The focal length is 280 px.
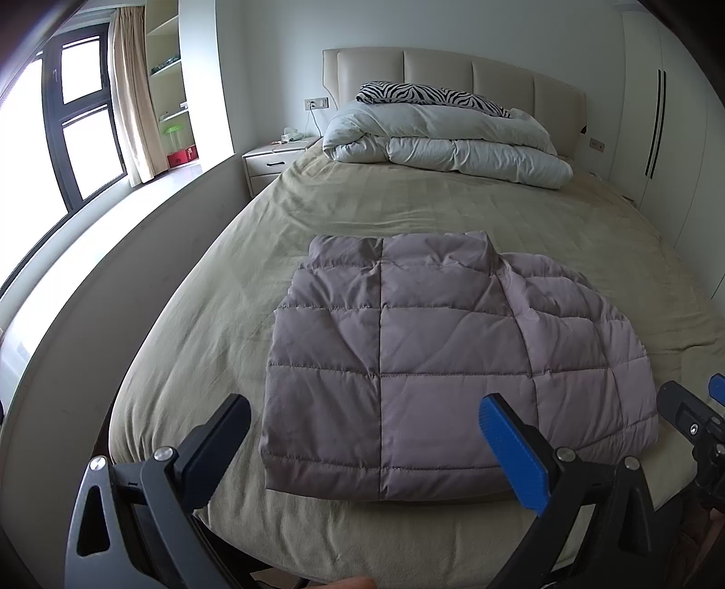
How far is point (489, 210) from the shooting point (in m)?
0.65

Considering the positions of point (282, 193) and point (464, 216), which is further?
point (282, 193)

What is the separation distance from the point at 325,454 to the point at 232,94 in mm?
2112

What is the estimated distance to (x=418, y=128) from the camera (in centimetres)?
79.7

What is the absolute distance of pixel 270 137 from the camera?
1.74 meters

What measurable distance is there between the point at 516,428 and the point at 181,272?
58.84 inches

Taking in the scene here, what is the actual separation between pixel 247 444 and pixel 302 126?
208.9cm

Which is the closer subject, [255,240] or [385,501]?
[385,501]

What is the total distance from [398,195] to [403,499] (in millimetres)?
687

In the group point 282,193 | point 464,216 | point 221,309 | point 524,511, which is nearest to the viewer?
point 524,511

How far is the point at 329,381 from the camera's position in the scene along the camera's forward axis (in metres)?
0.23

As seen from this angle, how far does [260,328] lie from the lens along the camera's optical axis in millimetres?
361

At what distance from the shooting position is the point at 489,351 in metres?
0.22

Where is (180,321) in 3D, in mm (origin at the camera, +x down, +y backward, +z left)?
(12, -368, 287)

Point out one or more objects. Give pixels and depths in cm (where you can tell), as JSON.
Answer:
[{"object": "quilted mauve jacket", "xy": [407, 363], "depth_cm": 23.1}, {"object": "headboard", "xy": [453, 78]}]

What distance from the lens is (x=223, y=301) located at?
401 millimetres

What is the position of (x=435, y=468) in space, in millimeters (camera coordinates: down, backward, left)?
(117, -184, -55)

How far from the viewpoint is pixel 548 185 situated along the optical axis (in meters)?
0.80
